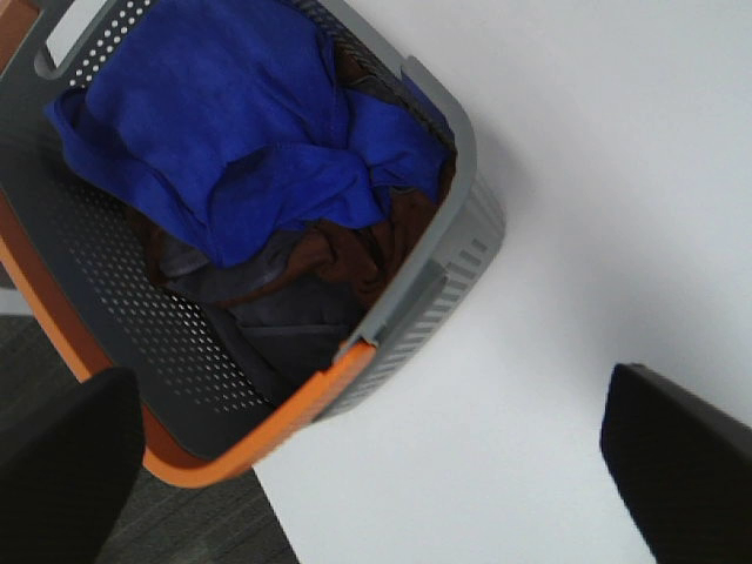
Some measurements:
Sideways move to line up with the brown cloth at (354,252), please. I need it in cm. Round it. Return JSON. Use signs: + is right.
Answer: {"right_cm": -1}
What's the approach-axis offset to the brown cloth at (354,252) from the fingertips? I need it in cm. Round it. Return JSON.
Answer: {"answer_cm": 33}
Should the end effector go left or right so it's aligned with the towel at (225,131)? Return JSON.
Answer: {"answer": "left"}
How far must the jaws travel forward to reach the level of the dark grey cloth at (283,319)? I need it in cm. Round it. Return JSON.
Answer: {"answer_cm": 30}
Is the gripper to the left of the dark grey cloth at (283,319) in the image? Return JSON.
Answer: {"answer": false}
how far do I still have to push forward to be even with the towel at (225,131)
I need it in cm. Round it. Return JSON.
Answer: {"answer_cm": 40}
